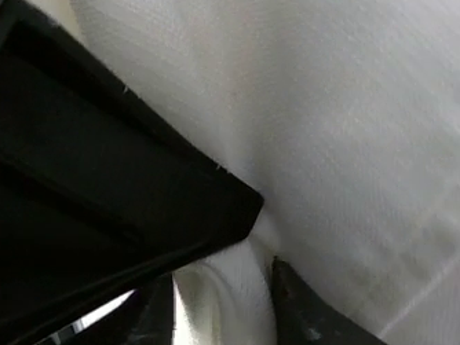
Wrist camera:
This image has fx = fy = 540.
I need to move sideways to line up with the cloth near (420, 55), and the move is 3.6 cm to the right.
Measured from the camera, the cloth is 9.5 cm away.
